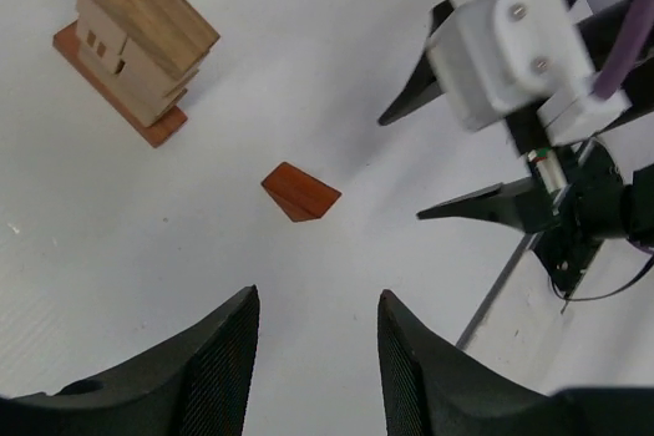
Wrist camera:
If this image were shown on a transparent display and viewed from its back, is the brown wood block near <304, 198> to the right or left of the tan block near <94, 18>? Left.
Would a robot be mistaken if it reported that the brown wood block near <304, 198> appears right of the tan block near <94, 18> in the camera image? No.
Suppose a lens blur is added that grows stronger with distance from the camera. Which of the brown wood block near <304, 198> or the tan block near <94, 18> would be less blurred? The tan block.
